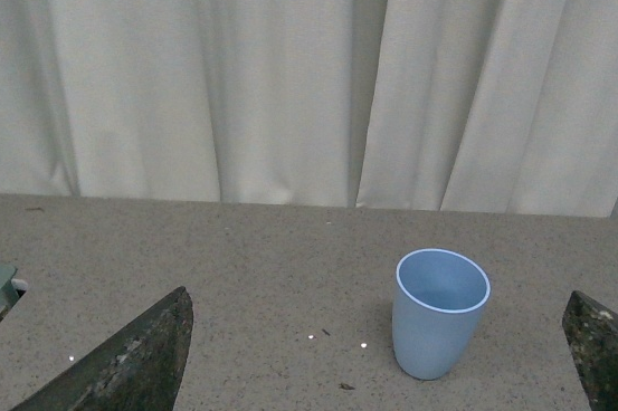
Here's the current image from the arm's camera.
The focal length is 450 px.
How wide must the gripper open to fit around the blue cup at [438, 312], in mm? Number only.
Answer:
73
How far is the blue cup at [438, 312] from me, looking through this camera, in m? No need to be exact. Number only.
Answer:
0.34
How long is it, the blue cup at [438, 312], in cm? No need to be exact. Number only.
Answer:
12
